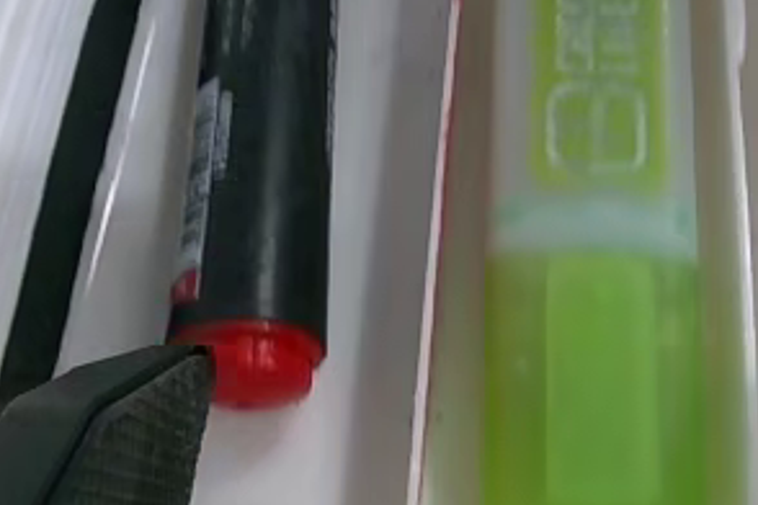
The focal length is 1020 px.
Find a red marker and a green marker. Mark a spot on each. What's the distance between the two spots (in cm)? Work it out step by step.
Red marker: pixel (253, 271), depth ≈ 11.8 cm
Green marker: pixel (596, 459), depth ≈ 11.1 cm
Difference in the image plane ≈ 4.4 cm
Depth difference = 11.8 - 11.1 = 0.7 cm
Straight-line distance = √(difference in the image plane² + depth difference²) = √(4.4² + 0.7²) = 4.5 cm
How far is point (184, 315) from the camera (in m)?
0.117
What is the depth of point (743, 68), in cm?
15.5
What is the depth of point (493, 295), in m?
0.122
